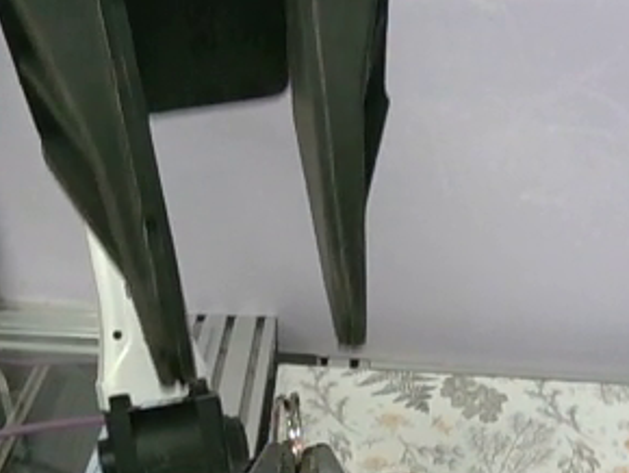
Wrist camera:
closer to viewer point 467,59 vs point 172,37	point 172,37
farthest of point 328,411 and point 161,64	point 328,411
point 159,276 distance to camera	6.0 inches
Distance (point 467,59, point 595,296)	10.2 inches
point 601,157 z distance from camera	29.3 inches
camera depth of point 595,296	31.7 inches
